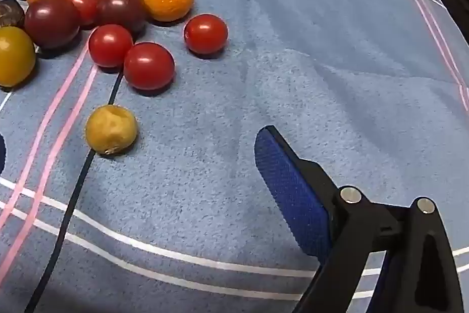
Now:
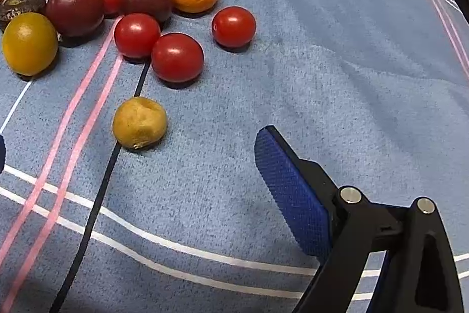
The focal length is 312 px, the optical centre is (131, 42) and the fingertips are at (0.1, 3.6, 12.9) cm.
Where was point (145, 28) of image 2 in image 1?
[117, 38]
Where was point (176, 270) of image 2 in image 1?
[148, 270]
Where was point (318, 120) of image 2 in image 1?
[291, 123]
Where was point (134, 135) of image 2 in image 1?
[104, 141]
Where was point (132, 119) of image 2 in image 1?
[102, 126]
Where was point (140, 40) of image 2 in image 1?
[113, 50]
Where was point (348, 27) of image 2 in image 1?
[325, 29]
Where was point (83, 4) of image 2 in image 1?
[58, 17]
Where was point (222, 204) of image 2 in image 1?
[192, 206]
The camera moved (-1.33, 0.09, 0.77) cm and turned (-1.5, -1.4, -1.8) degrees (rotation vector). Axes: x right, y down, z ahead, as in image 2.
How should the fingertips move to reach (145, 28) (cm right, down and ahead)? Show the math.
In image 1: (117, 38)
Lens distortion: small
Without the rotation = (117, 38) rotated by (1.5, 1.4, 1.8) degrees = (125, 30)
Shift in x = 125 − 145 = -20 px
Pixels from centre = 125 − 131 = -6 px
Depth = (focal length × move right − pixels from centre × move ahead) / shift = (312 × (-1.33) − (-6) × 0.77) / (-20) = (-414.96 − (-4.62)) / (-20) = -410.34 / (-20) = 20.5 cm
Right of the camera = (x − centre x) × depth / focal length = (145 − 131) × 20.5 / 312 = 0.9 cm
Down from the camera = (y − centre y) × depth / focal length = (28 − 42) × 20.5 / 312 = -0.9 cm
Offset = (right, down, depth) − fingertips = (0.9, -0.9, 20.5) − (0.1, 3.6, 12.9) = (0.8, -4.5, 7.6) cm
Is that point where the fingertips would close? no
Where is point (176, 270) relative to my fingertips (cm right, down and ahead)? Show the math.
In image 1: (148, 270)
Lens distortion: too large to triangulate
Depth ≈ 11.6 cm
Right of the camera ≈ 2.1 cm
Down from the camera ≈ 10.7 cm
Offset = (right, down, depth) − fingertips = (2.1, 10.7, 11.6) − (0.1, 3.6, 12.9) = (2.0, 7.1, -1.3) cm
Is that point where the fingertips would close? no
